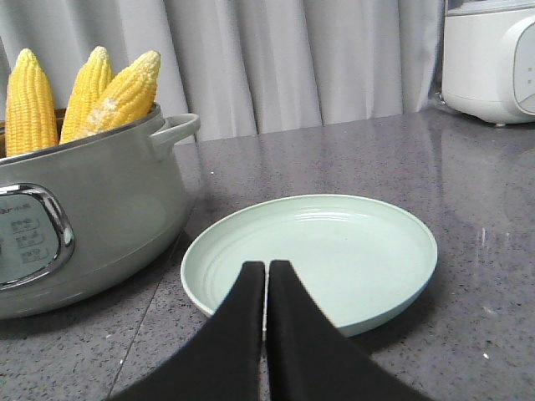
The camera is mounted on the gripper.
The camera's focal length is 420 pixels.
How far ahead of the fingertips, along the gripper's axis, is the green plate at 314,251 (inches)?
About 8.6 inches along the axis.
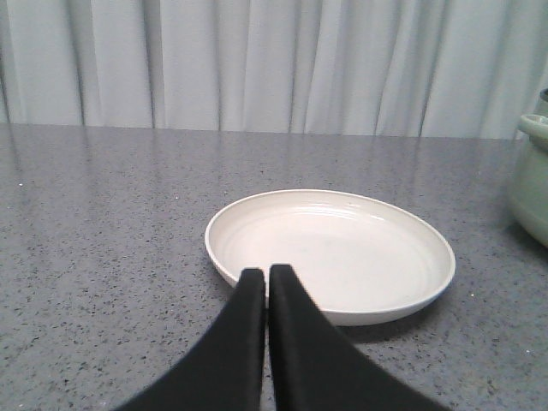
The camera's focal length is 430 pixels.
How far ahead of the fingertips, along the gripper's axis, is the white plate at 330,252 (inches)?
About 8.7 inches along the axis.
